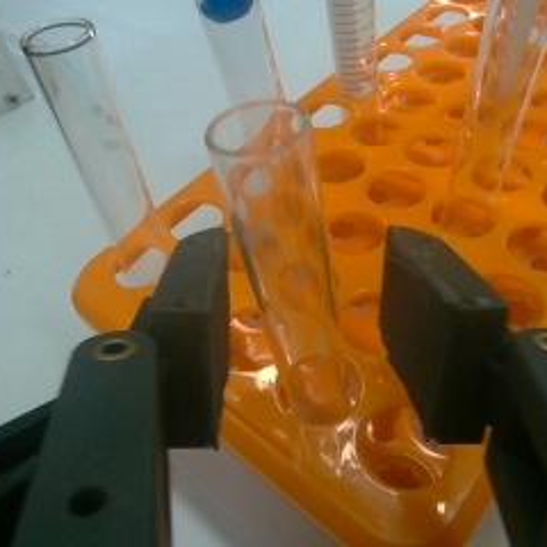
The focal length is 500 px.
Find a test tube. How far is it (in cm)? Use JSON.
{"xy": [486, 153], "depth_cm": 13.1}
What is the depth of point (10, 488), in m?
0.062
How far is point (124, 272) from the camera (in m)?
0.147
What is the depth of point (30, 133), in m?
0.305
